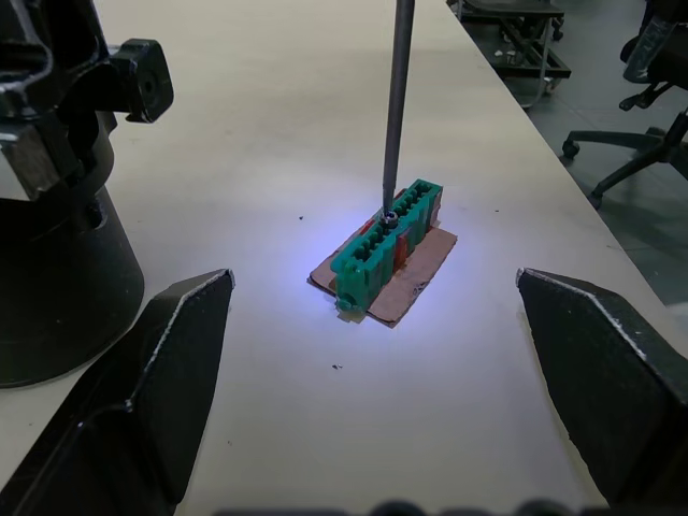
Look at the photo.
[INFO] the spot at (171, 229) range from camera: 0.13 meters
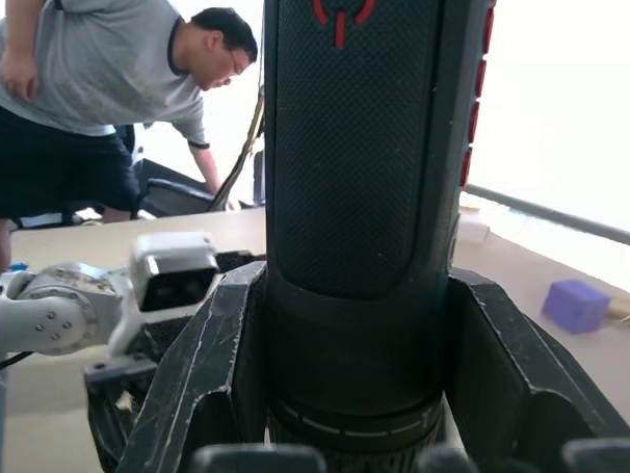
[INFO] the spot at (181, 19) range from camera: 1.04 meters
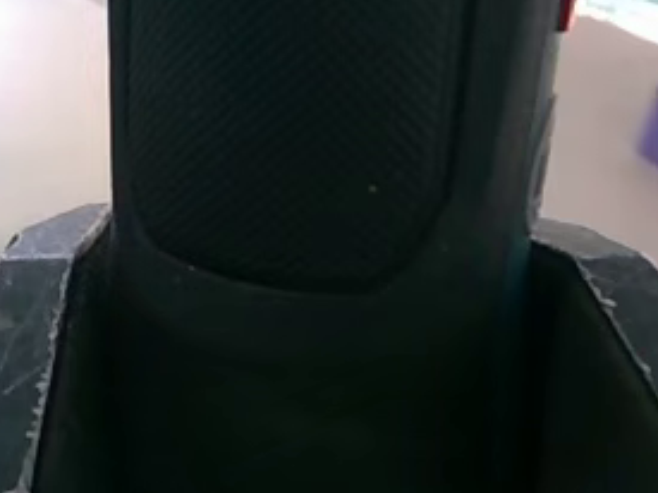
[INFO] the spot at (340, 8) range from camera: 0.06 meters
